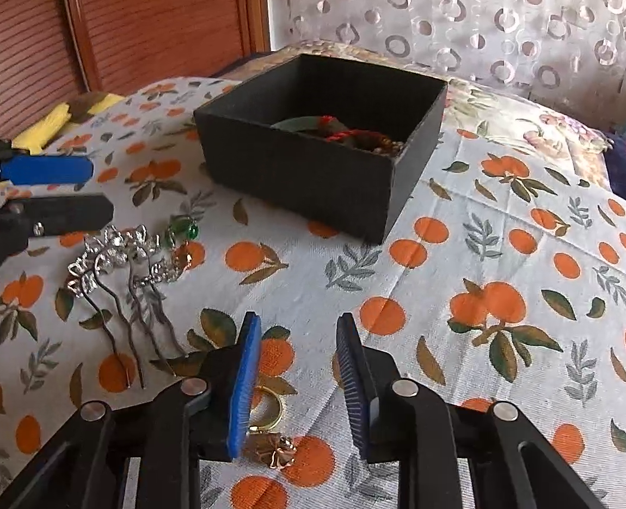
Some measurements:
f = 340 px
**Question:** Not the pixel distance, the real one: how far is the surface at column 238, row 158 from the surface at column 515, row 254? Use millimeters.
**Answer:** 173 mm

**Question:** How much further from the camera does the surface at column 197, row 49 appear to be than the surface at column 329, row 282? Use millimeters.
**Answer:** 780 mm

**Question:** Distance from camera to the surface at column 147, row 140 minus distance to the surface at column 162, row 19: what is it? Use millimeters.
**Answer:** -488 mm

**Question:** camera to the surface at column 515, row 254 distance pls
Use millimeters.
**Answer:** 173 mm

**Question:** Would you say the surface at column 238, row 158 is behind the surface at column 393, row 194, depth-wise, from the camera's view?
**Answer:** yes

